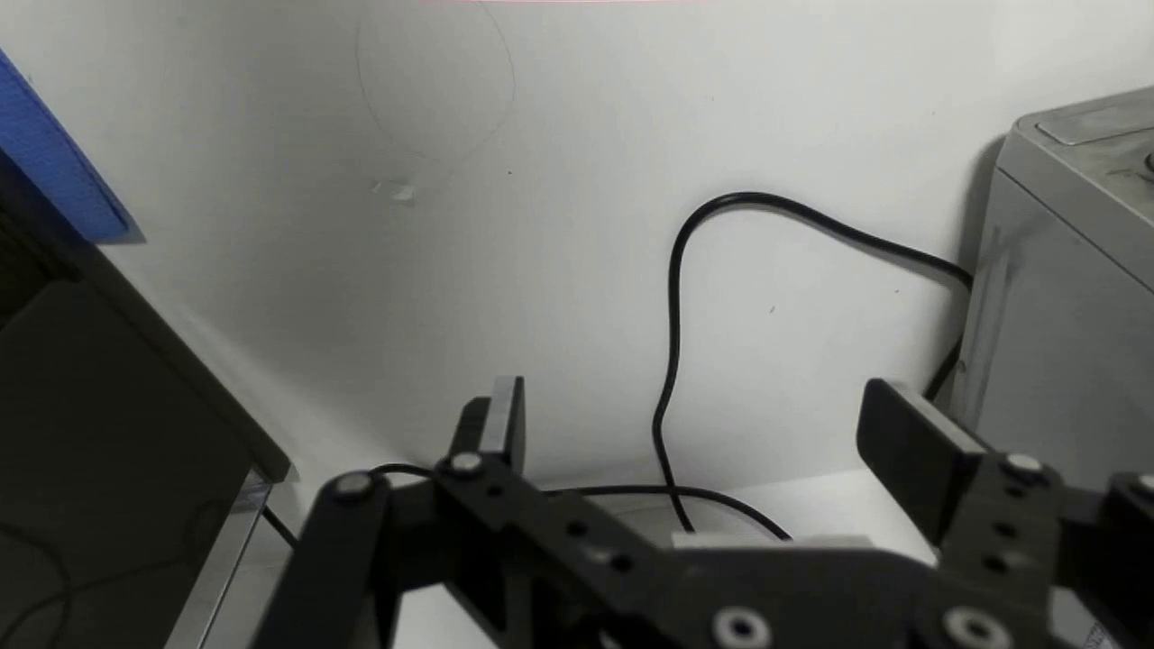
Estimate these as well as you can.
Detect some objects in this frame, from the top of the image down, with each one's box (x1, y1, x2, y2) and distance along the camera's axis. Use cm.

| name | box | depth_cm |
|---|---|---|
| blue tape | [0, 51, 131, 242] | 33.6 |
| gray metal box | [951, 88, 1154, 489] | 30.6 |

